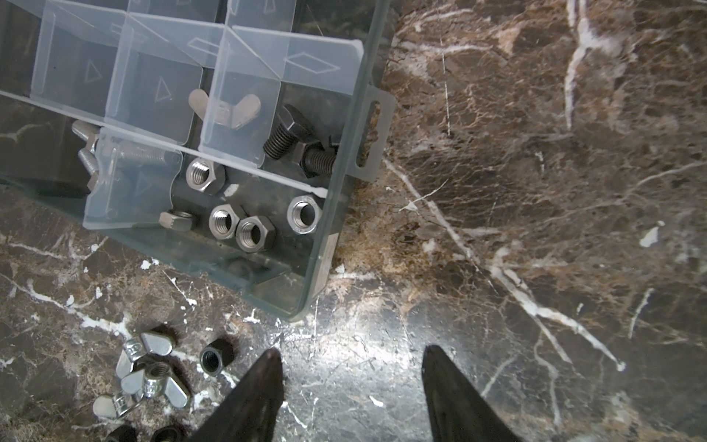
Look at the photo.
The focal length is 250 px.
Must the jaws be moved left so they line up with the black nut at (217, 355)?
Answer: yes
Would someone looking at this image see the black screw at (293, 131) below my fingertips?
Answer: No.
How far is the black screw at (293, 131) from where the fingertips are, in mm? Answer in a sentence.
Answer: Distance from the claw tips to the black screw at (293, 131) is estimated at 126 mm.
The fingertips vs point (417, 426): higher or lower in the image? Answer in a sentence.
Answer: In the image, the fingertips appear higher than point (417, 426).
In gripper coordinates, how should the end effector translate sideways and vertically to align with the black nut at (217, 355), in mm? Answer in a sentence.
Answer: Aligning the claw with the black nut at (217, 355) in the gripper frame takes 100 mm left and 81 mm down.
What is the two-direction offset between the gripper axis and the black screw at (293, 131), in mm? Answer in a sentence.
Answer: The in-plane displacement from the gripper axis to the black screw at (293, 131) amounts to 36 mm left and 63 mm up.
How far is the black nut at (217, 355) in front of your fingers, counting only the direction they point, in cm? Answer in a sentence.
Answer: Along the gripper's pointing direction, the black nut at (217, 355) lies ahead of the fingertips by 6.2 cm.
